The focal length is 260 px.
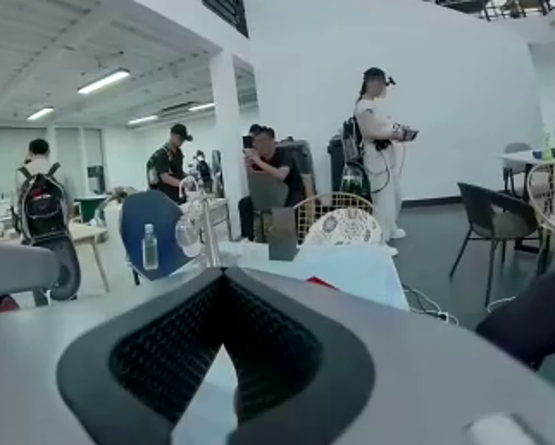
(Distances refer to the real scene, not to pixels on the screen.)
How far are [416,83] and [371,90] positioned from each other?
4.235 feet

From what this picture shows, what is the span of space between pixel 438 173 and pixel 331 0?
8.714ft

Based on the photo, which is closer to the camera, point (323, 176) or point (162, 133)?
point (323, 176)

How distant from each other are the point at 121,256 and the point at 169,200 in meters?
1.859

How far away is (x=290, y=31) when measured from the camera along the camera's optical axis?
3.007m

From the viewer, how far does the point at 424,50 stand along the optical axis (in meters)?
2.622

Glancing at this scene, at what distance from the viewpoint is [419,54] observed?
104.46 inches

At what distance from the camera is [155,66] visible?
3237mm

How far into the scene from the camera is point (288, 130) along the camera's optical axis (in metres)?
3.379

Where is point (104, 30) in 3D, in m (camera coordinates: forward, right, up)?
(1.873, -1.838, 1.972)

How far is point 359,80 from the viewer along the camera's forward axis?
2.948 m

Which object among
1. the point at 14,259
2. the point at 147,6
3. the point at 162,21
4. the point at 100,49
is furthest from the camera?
the point at 100,49

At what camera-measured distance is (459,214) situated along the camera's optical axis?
2.726 meters

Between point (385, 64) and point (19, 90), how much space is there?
17.725 feet

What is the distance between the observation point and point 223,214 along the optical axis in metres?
2.834

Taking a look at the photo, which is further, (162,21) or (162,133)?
(162,133)

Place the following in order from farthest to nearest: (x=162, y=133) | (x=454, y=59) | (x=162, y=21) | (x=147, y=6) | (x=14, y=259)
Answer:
1. (x=162, y=133)
2. (x=454, y=59)
3. (x=162, y=21)
4. (x=147, y=6)
5. (x=14, y=259)

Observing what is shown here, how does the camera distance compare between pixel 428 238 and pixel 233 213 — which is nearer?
pixel 428 238

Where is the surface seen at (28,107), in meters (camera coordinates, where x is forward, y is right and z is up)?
(3.355, -4.874, 1.933)

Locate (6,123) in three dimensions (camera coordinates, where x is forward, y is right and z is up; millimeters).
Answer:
(3412, -5649, 1664)

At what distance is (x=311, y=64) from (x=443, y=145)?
197.6 cm

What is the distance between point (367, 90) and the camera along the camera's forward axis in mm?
2037

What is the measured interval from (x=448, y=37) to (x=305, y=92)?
2000 mm
